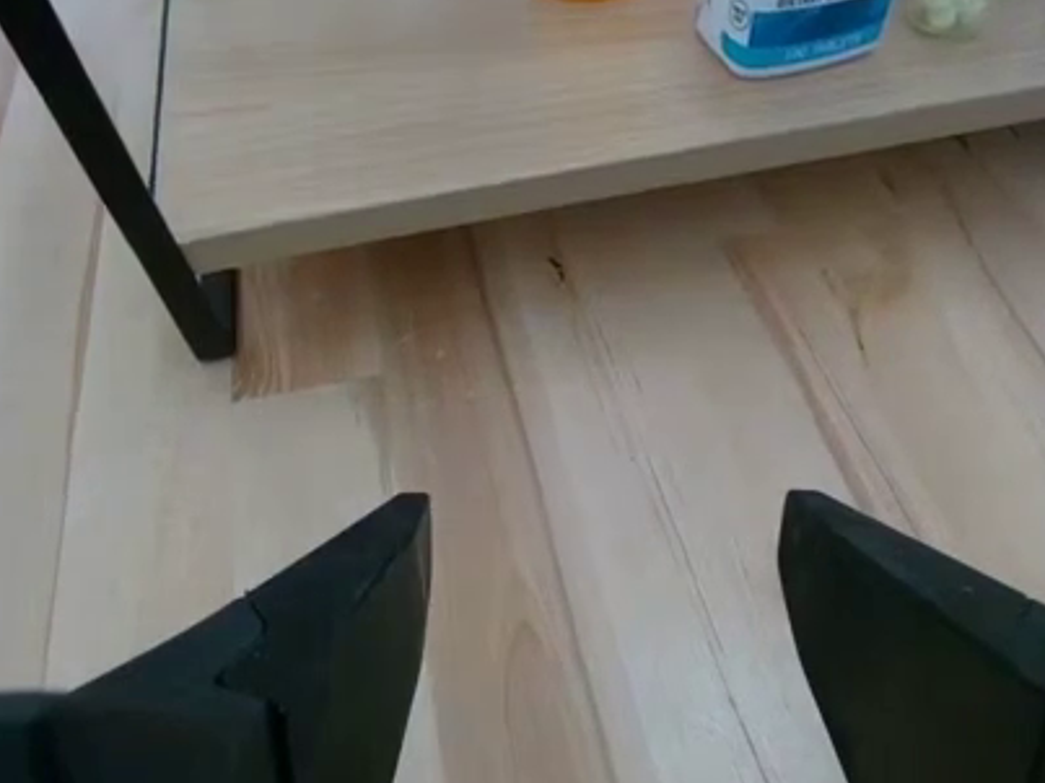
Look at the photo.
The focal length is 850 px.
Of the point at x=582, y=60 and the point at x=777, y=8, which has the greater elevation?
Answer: the point at x=777, y=8
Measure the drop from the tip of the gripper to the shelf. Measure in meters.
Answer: about 0.05 m
